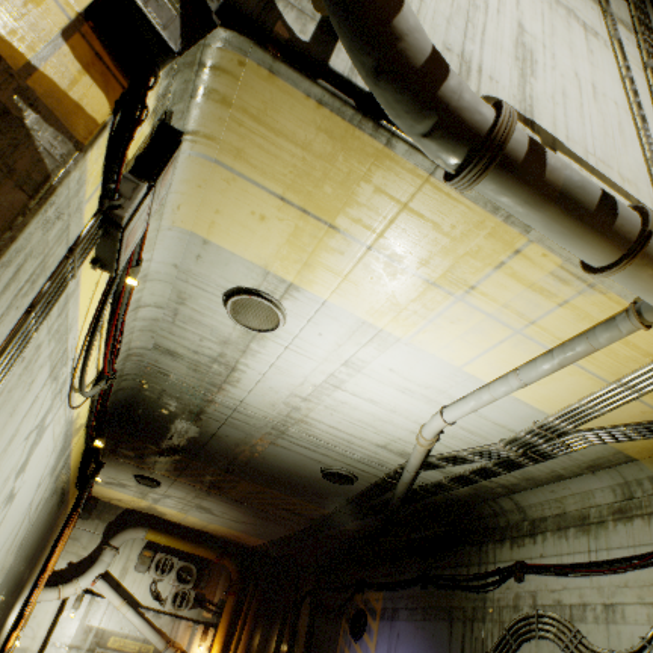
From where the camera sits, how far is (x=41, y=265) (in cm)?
278

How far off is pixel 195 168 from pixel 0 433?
2.93 metres

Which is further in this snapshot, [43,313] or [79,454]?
[79,454]

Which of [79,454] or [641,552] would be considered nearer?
[641,552]

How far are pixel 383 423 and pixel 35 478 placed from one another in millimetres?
5132

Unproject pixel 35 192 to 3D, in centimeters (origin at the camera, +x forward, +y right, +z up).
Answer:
(245, -141, 63)

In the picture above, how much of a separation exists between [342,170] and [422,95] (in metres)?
1.24

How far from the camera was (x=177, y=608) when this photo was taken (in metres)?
16.3

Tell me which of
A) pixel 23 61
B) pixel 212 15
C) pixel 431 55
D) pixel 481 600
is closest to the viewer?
pixel 23 61

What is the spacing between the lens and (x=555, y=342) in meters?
5.70

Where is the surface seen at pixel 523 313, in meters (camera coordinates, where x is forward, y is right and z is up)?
(5.46, 2.22, 0.11)

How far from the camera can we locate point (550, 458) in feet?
25.0

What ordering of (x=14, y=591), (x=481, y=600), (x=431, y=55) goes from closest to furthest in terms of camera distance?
1. (x=431, y=55)
2. (x=14, y=591)
3. (x=481, y=600)

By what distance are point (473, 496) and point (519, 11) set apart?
27.1ft

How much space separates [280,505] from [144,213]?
11.2 metres

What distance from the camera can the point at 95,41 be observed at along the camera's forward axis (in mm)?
2939

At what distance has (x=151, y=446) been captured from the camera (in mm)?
11646

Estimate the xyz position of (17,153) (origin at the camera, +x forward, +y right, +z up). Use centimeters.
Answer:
(241, -146, 80)

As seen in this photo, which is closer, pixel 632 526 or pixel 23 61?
pixel 23 61

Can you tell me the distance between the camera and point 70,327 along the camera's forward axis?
3.99 metres

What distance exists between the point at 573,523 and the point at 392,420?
3805 millimetres

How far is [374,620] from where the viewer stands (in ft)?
39.5

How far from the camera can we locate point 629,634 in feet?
21.3
